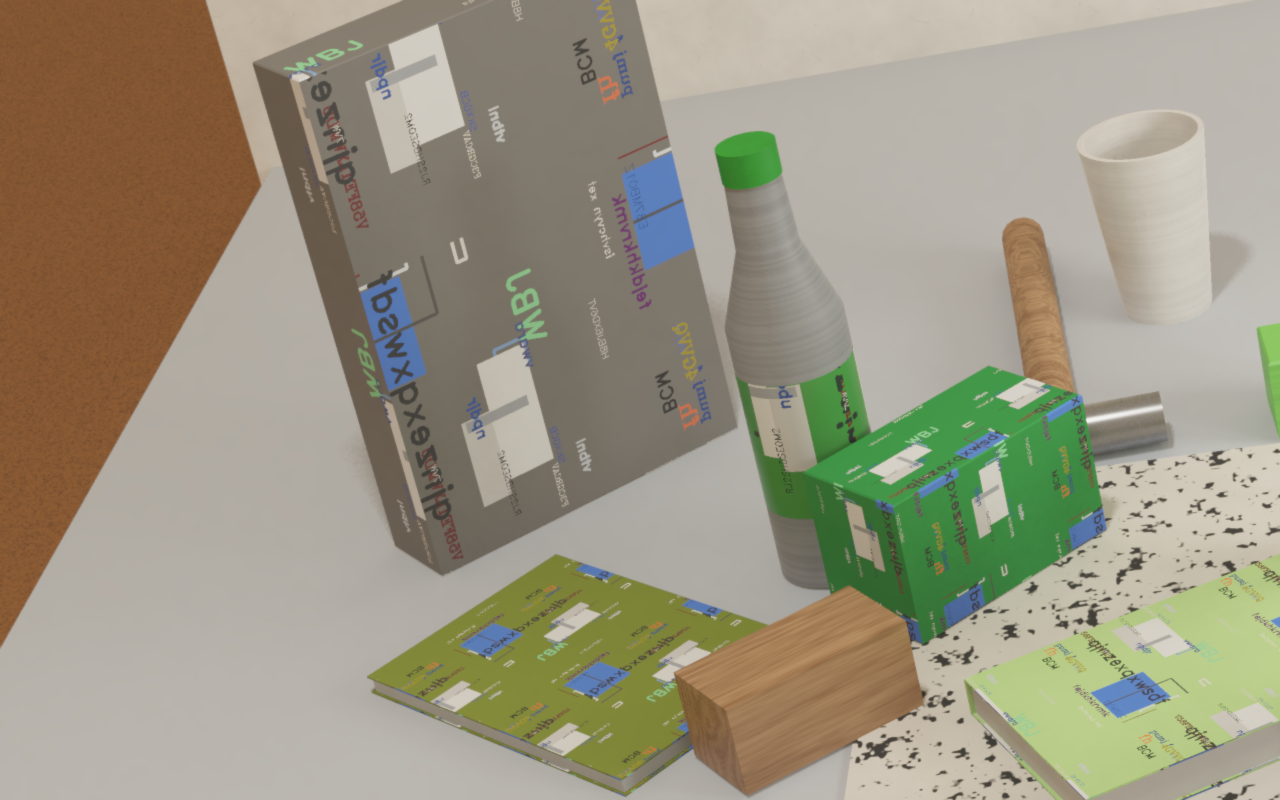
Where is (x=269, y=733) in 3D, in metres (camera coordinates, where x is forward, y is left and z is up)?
(1.578, 0.186, -0.167)

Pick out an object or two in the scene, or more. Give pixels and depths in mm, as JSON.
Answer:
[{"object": "book", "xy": [568, 671], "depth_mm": 1546}, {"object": "bottle", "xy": [785, 349], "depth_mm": 1521}]

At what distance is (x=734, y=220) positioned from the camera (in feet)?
4.971

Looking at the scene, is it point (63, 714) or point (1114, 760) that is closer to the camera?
point (1114, 760)

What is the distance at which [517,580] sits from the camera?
1.642m

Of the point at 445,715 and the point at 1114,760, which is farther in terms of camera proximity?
the point at 445,715

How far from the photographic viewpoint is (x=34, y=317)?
14.187 feet

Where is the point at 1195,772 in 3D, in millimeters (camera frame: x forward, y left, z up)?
(1346, -238, -160)

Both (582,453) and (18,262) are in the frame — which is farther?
(18,262)

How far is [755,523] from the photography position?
1.661 metres

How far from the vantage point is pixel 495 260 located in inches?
65.04

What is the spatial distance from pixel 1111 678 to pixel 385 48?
488 millimetres

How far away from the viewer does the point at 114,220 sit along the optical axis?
4600 millimetres

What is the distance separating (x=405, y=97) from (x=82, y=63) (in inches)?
151.34

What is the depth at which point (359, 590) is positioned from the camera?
1694 millimetres

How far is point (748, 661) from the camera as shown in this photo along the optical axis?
56.72 inches

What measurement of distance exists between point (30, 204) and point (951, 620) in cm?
342.6

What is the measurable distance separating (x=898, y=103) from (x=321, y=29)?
42.8cm
